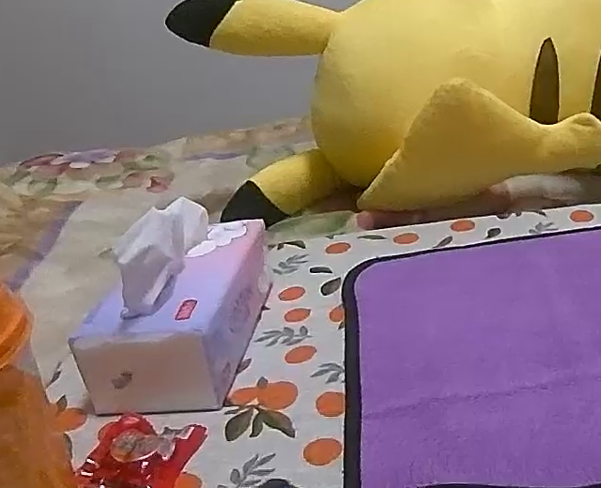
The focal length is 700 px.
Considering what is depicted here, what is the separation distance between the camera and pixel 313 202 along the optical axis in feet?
2.41

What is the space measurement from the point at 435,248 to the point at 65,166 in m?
0.63

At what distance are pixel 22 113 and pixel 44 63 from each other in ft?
0.52

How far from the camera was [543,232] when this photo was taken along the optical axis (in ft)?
1.78

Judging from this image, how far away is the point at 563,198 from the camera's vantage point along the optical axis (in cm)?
65.3

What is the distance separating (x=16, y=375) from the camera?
0.28 meters

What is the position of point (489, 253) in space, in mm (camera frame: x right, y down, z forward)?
(142, 7, 515)

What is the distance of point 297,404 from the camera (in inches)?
15.54

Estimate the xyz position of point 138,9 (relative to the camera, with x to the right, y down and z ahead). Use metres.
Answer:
(-0.434, -0.593, 1.690)

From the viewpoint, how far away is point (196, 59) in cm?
173.1

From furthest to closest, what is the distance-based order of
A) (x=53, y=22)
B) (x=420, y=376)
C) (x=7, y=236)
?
(x=53, y=22) → (x=7, y=236) → (x=420, y=376)

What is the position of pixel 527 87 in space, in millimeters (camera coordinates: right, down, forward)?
(207, -151, 625)

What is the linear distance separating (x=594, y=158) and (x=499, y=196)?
0.327ft

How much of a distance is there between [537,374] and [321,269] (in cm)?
22.2

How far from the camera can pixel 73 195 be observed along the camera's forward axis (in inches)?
34.16

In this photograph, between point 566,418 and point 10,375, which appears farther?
point 566,418

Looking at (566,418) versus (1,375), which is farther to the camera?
(566,418)

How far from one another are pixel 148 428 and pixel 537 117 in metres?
0.45

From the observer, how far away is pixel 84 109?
180.9 cm

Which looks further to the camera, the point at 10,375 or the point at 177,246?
the point at 177,246

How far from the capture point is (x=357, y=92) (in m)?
0.64

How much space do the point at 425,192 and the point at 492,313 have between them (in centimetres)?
20.3

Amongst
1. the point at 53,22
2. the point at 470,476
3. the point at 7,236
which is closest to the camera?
the point at 470,476
